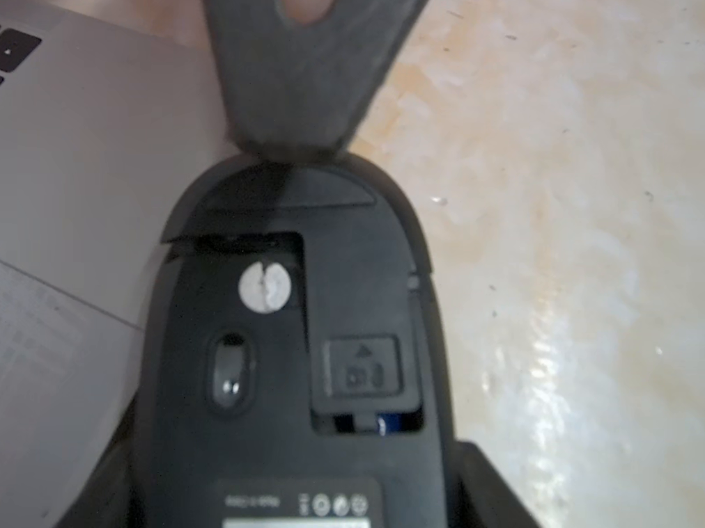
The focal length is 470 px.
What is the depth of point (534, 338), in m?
0.116
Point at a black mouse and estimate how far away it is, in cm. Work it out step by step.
Position in the image: (290, 372)
Edge pixels: (136, 398), (449, 390)
Span in the image = sqrt((449 - 136)^2 + (398 - 390)^2) = 313 px
Actual span: about 5.7 cm
Depth = focal length * actual span / span in the image = 470 * 5.7 / 313 = 8.6 cm
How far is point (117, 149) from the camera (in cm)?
14.0
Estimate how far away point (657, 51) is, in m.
0.166
